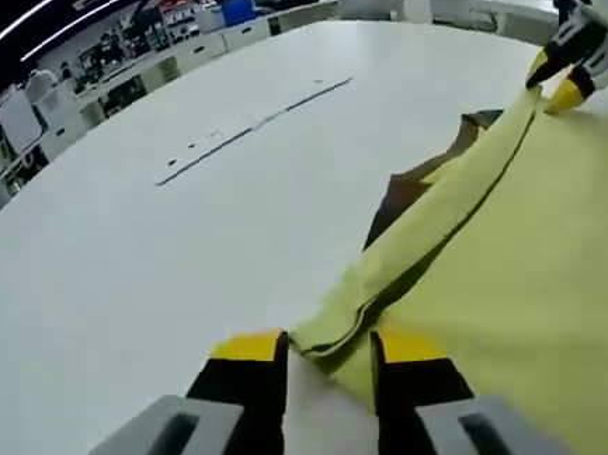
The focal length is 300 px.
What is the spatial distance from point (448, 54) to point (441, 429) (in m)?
0.529

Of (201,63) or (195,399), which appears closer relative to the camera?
(195,399)

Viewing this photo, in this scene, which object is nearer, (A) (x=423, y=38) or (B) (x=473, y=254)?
(B) (x=473, y=254)

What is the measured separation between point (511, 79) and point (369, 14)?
8.240ft

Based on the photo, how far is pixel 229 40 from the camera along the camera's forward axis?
1880 millimetres

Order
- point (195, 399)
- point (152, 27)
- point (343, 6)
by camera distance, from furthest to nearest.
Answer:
point (152, 27) > point (343, 6) > point (195, 399)

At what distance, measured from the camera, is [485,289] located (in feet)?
0.421

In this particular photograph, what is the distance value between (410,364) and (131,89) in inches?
200.81

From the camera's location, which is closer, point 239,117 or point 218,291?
point 218,291

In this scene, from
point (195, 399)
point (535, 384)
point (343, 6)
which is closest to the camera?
point (195, 399)

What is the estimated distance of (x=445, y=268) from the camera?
14.4cm

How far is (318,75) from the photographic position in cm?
41.5

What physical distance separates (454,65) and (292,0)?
8.169 feet

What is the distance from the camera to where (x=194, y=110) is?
0.440 meters

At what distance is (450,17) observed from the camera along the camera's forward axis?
11.989 ft

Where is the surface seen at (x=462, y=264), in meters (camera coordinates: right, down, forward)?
(0.084, 0.021, 0.142)

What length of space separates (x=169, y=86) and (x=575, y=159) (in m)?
0.832

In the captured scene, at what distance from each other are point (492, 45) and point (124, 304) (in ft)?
2.244

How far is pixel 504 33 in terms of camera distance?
1.506 meters

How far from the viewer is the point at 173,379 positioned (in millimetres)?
142

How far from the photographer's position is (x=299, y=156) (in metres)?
0.262

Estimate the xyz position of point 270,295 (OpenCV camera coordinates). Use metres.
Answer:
(-0.020, 0.040, 0.169)

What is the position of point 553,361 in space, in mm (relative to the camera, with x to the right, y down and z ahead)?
(115, 67, 91)
